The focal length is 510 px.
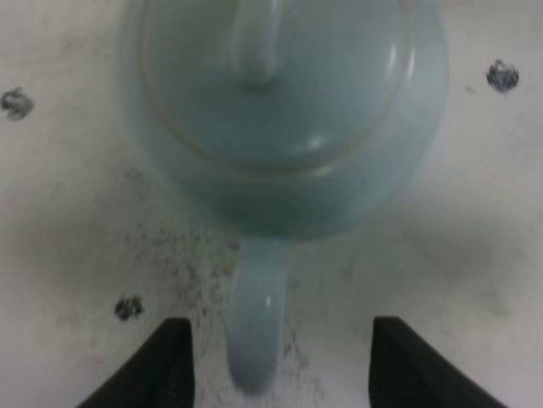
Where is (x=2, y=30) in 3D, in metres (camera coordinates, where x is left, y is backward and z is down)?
(0.094, -0.178, -0.060)

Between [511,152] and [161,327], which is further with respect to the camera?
[511,152]

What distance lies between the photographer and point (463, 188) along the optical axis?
169 millimetres

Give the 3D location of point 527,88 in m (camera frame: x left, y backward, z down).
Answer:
(-0.086, -0.177, -0.040)

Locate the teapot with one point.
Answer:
[288,110]

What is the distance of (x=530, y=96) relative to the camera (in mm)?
177

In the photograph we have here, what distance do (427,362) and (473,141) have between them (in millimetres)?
99

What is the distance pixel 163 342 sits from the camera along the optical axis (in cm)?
10.3

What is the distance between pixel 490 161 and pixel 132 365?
13.1 cm

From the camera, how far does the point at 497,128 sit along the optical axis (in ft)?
0.57

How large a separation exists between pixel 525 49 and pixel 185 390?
0.520 ft

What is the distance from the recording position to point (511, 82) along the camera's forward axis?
0.18m

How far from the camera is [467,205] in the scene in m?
0.17

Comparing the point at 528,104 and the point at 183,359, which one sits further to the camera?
the point at 528,104

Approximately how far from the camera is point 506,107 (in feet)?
0.58

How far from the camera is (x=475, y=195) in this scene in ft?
0.55
